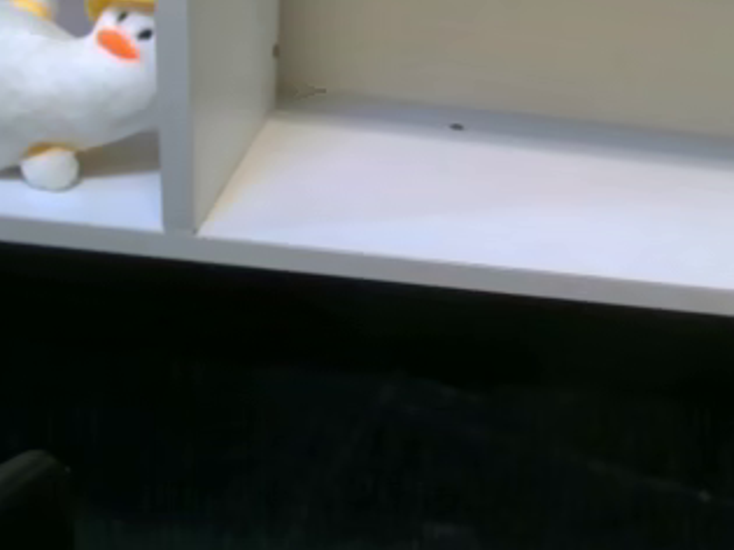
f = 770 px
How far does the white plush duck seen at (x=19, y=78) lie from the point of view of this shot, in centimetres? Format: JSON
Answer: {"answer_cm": 31}
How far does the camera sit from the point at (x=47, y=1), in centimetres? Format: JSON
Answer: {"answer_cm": 34}
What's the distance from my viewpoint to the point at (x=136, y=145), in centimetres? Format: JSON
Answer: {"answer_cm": 38}
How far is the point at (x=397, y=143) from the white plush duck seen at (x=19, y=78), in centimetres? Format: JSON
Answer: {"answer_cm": 19}
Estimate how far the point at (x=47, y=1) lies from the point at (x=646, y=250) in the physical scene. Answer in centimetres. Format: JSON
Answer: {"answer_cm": 29}
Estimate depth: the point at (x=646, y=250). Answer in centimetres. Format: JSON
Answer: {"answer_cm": 33}
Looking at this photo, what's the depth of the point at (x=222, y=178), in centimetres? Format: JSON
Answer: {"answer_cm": 35}
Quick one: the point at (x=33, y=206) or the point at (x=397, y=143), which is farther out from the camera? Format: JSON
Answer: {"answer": "point at (x=397, y=143)"}
